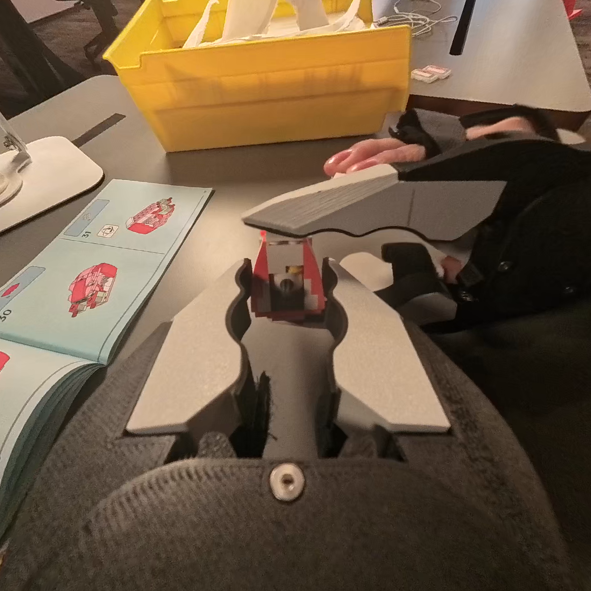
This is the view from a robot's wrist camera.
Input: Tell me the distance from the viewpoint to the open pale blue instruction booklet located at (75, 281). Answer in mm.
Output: 233 millimeters
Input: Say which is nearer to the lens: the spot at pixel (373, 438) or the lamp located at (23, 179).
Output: the spot at pixel (373, 438)
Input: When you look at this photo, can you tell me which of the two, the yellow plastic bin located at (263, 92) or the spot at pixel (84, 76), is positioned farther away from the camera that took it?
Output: the spot at pixel (84, 76)
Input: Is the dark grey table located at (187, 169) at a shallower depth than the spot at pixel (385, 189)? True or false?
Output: false
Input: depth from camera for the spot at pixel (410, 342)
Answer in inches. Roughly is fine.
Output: 3 inches
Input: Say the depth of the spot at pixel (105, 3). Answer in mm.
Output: 1783 millimeters
